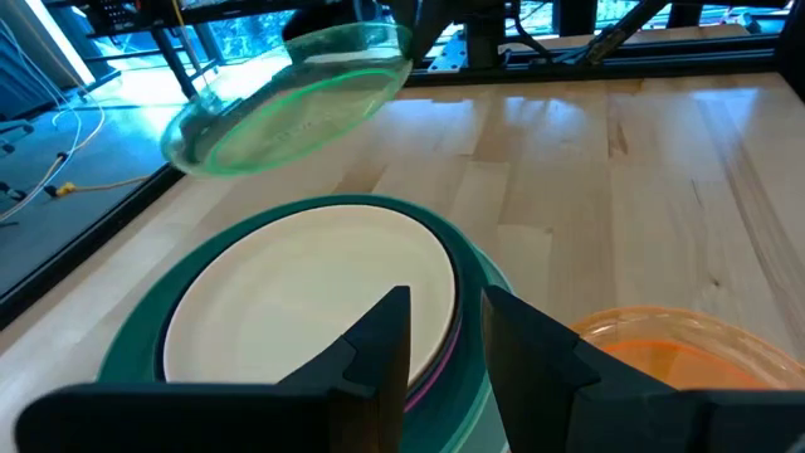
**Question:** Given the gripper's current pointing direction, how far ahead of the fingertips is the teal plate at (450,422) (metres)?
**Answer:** 0.053 meters

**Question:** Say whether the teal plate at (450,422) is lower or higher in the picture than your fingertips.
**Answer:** Lower

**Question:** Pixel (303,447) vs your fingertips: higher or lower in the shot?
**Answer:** Lower

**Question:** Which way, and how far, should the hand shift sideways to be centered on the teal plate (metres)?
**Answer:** 0.011 meters to the right

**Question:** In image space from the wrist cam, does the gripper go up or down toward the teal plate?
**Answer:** Down

